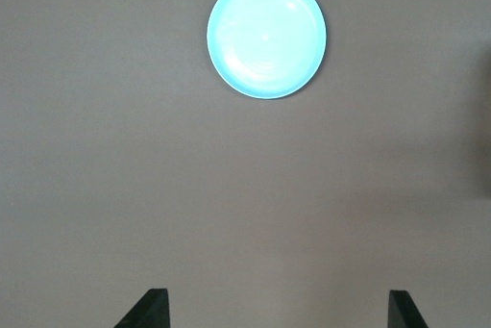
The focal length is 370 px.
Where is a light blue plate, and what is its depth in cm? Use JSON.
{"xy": [265, 27], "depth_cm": 58.2}
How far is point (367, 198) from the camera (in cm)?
63.5
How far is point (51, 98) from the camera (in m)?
0.621
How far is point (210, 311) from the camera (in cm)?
68.5
